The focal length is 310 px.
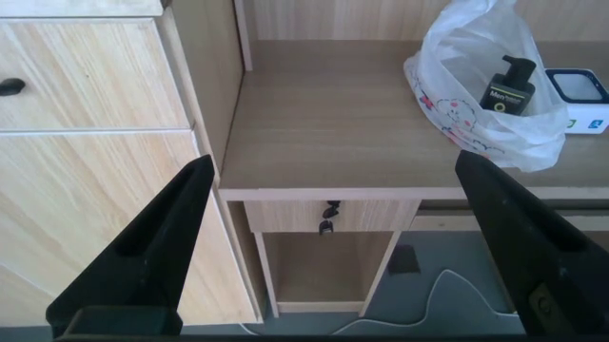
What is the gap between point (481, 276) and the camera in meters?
1.10

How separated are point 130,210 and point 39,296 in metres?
0.56

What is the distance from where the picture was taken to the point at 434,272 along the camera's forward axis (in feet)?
3.65

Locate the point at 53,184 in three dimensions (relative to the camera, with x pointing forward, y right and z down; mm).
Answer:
(459, -367, 6)

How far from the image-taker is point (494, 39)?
24.23 inches

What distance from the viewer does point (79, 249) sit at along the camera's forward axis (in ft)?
2.00

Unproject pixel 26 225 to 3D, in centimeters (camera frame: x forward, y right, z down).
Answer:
(54.3, -48.2, 7.8)

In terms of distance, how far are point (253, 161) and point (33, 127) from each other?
280mm

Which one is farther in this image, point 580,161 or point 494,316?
point 494,316

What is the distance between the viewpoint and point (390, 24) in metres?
0.73

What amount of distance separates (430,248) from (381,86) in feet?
2.50

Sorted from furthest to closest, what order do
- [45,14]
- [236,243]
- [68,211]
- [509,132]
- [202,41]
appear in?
[236,243] → [68,211] → [509,132] → [202,41] → [45,14]

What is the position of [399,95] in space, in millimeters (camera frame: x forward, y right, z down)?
(617, 191, -169)

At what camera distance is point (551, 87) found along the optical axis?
0.53m

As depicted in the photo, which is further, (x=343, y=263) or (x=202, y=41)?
(x=343, y=263)

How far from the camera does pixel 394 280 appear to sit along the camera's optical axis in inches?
43.10

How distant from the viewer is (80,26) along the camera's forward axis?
288 millimetres

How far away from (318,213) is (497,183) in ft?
1.41

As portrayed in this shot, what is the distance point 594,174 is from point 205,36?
0.62 metres

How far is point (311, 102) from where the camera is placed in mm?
603

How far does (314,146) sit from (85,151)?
32.7 cm

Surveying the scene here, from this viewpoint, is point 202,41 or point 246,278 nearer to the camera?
point 202,41

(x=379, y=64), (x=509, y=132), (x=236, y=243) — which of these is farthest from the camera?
(x=379, y=64)
